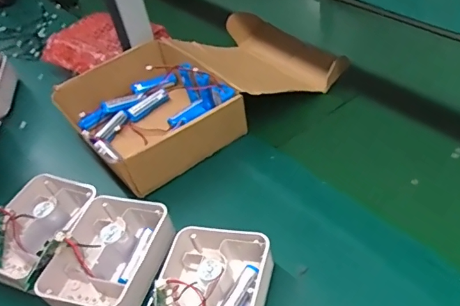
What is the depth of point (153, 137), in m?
0.624
